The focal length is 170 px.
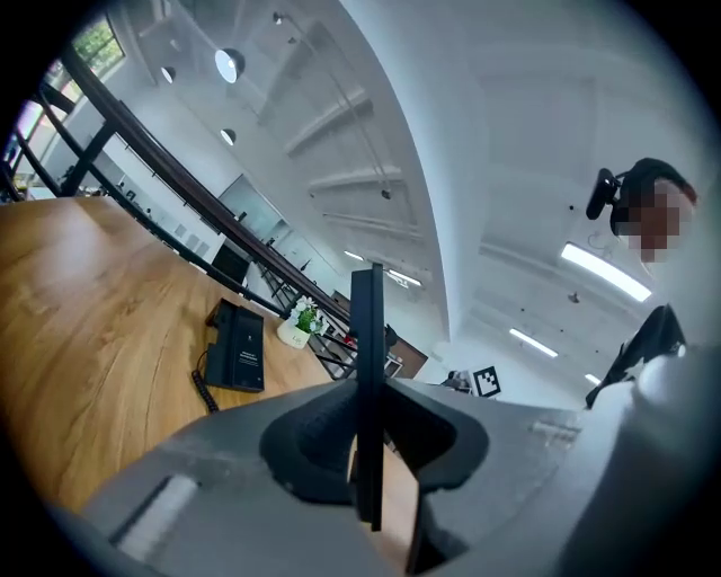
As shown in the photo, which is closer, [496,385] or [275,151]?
[496,385]

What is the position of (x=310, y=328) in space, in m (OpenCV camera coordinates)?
(-0.210, 0.140, 0.628)

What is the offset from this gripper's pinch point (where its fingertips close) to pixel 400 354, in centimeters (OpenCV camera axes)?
(100.0, 173.0, 453.5)

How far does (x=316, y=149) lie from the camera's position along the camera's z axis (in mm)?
3284

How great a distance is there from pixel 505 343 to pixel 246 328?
17.345 feet

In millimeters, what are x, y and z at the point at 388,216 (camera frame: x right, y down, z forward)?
(555, -1821, 3897)

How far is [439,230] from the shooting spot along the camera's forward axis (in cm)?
157.0

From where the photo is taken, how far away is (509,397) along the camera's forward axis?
9.493ft

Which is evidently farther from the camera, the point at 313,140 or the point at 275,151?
the point at 275,151

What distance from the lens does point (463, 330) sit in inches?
169.40

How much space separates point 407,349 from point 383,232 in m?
3.357

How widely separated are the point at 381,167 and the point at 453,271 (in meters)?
2.266

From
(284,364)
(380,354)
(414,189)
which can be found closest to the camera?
(380,354)

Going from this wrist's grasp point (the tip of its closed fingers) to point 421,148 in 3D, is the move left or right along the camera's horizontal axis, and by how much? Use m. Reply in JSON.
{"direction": "right", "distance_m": 0.407}

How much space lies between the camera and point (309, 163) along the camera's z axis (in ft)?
12.648

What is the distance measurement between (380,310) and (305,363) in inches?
23.52

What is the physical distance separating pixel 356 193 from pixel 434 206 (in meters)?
3.131

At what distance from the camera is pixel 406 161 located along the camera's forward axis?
110.3 centimetres

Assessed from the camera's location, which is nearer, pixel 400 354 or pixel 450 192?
pixel 450 192

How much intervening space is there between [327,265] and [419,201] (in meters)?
5.232

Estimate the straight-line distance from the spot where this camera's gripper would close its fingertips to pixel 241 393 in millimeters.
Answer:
323

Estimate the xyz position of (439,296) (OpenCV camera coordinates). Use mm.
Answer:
(1215, 79, 2637)

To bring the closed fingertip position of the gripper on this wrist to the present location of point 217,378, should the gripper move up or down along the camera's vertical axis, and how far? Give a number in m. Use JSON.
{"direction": "down", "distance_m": 0.098}

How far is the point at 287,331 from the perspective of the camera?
2.038 ft

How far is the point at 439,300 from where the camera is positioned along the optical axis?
271.6 cm

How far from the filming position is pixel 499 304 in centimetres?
353.1

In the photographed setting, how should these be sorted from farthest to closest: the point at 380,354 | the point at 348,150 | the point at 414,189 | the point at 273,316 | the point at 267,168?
the point at 267,168
the point at 348,150
the point at 414,189
the point at 273,316
the point at 380,354
